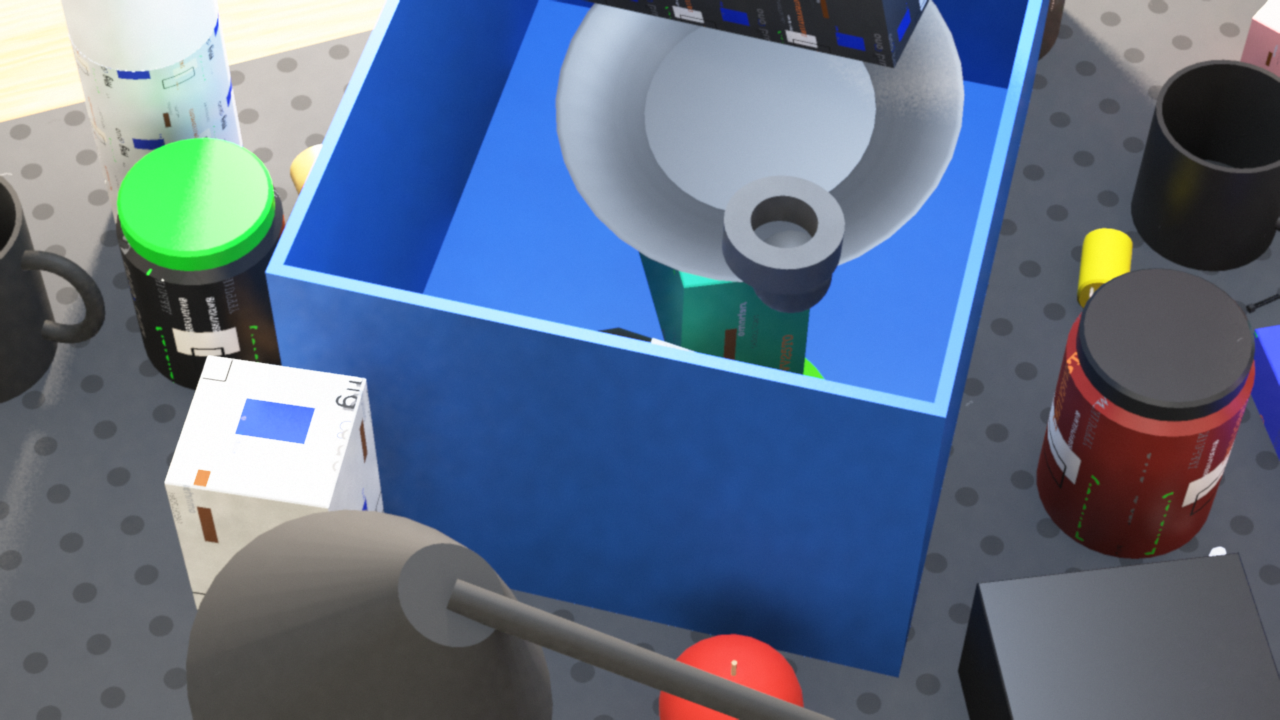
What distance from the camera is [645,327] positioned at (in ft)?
4.47

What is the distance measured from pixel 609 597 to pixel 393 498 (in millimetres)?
117

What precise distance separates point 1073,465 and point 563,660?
266 millimetres

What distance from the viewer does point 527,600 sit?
4.147 feet

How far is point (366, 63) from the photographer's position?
1180 millimetres

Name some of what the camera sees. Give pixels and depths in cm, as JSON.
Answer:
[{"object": "jar", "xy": [1145, 412], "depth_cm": 118.2}, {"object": "plate", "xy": [745, 120], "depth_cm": 129.8}]

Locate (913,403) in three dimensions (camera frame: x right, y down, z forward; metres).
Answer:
(0.115, 0.018, 1.067)

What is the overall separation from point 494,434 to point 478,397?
2.7 cm

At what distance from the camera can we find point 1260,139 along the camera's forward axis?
140.2 centimetres

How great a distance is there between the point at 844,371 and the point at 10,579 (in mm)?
441

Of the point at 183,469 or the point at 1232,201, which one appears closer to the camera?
the point at 183,469

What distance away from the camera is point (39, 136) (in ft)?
4.74

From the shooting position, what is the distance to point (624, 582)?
1.24 m

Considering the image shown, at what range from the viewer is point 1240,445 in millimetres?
1323

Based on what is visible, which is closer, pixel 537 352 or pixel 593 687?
pixel 537 352

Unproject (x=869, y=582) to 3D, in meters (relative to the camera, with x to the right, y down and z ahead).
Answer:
(0.106, 0.103, 1.178)

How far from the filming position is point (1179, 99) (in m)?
1.39

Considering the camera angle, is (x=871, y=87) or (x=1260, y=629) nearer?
(x=1260, y=629)
